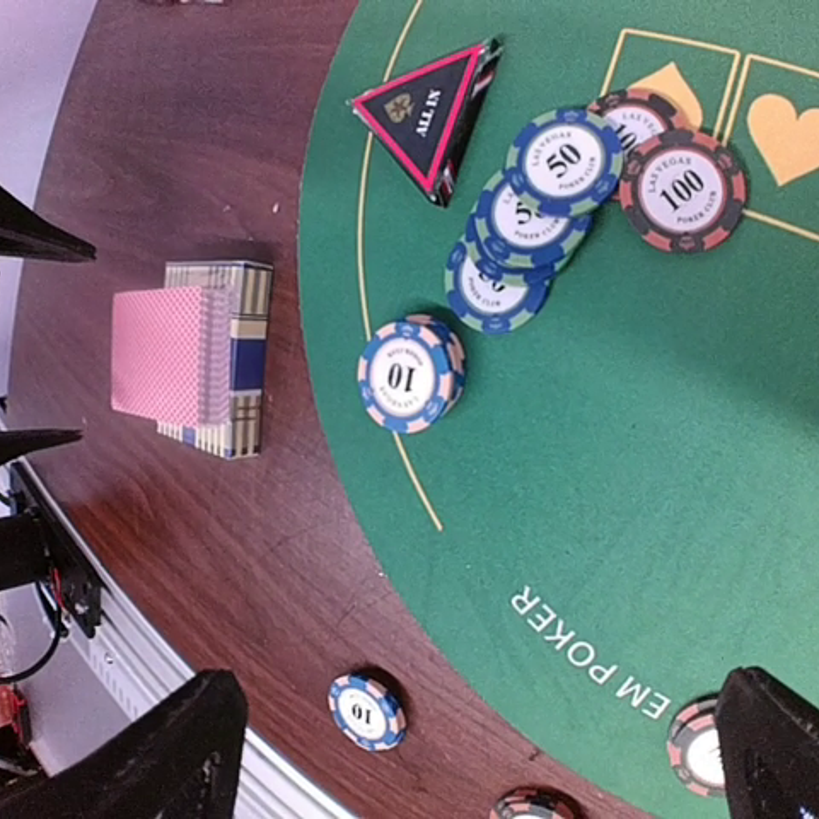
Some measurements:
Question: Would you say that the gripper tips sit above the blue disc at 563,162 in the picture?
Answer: no

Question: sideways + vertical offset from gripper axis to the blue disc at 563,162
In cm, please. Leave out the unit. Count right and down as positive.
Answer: [2.8, -8.9]

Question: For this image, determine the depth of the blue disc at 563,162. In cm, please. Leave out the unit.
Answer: 17.6

